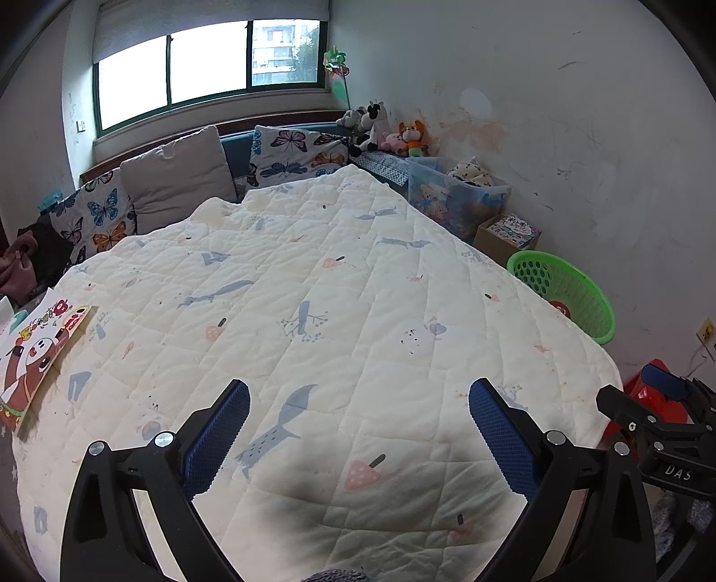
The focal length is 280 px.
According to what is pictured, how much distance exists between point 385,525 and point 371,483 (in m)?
0.036

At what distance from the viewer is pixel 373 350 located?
0.263 m

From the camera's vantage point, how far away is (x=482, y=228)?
0.935 m

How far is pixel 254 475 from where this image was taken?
169 mm

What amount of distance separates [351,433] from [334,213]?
0.391m

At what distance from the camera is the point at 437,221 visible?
44.54 inches

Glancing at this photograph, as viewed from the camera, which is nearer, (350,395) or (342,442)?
(342,442)

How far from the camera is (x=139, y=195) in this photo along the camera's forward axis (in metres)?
1.038

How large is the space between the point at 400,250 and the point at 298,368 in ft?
0.779

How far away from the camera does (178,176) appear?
1.092m

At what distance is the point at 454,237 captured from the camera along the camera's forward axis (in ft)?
1.455

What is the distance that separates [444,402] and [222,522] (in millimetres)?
209

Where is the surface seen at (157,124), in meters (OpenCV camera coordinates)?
(-1.483, -1.342, 1.308)

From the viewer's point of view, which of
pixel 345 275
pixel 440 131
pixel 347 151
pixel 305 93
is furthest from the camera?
pixel 305 93

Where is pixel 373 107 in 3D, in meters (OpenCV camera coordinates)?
(0.100, -1.194, 1.354)

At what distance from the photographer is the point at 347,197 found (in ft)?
1.771

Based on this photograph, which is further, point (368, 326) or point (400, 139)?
point (400, 139)

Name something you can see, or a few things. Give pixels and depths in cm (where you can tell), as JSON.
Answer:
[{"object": "window", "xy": [210, 77]}, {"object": "white quilt", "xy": [339, 313], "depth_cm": 29.8}]
